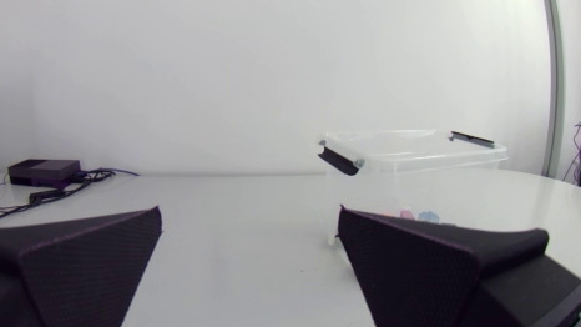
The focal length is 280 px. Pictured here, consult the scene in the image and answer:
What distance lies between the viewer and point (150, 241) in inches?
3.54

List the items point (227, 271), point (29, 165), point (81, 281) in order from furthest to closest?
point (29, 165)
point (227, 271)
point (81, 281)

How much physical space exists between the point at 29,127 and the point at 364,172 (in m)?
1.04

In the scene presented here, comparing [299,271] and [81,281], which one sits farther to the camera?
[299,271]

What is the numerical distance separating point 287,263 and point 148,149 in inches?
22.44

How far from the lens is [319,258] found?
1.365 feet

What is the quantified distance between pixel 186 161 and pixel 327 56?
0.51 metres

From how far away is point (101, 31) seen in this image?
24.80 inches

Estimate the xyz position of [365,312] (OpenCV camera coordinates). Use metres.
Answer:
(0.096, 0.180, 0.301)

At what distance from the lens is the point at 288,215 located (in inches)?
22.20

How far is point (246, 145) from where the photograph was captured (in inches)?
31.16

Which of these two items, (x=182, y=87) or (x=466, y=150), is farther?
(x=182, y=87)

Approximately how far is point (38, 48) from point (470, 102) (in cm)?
152.4

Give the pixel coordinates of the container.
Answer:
(409, 152)

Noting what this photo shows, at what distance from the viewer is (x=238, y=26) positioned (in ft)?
2.29

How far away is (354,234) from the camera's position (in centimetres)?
9.8

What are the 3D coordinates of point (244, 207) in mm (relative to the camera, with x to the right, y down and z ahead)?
(-95, 95, 590)

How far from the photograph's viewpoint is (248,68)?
0.73m
